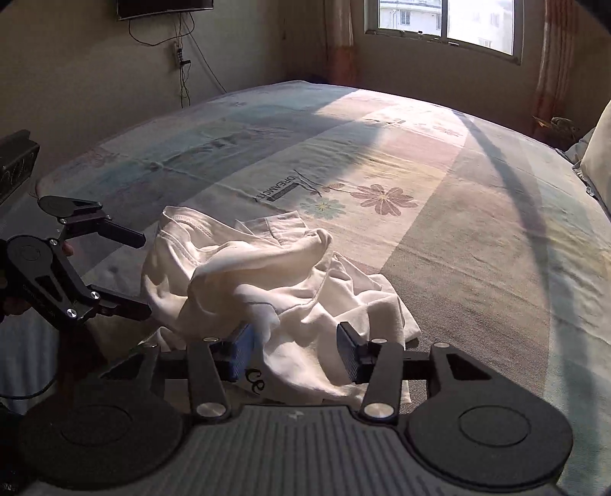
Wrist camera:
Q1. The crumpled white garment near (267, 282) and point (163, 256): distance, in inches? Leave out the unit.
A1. 4.5

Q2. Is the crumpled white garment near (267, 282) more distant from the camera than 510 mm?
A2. No

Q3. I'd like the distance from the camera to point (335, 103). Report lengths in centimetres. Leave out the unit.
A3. 101.5

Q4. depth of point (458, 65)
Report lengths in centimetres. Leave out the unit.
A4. 159.2

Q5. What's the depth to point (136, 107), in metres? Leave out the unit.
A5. 1.421

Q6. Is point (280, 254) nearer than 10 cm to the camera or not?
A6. No

